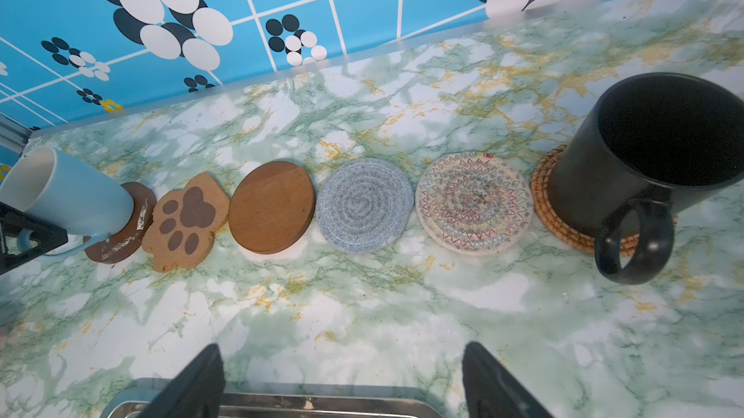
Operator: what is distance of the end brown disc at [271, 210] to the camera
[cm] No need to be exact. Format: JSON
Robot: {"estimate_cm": 35}
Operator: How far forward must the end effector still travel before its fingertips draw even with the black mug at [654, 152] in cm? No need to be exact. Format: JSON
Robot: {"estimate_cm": 17}
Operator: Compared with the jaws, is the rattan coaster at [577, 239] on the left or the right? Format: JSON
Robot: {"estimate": "right"}
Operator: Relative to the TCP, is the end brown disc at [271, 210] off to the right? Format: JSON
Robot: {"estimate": false}
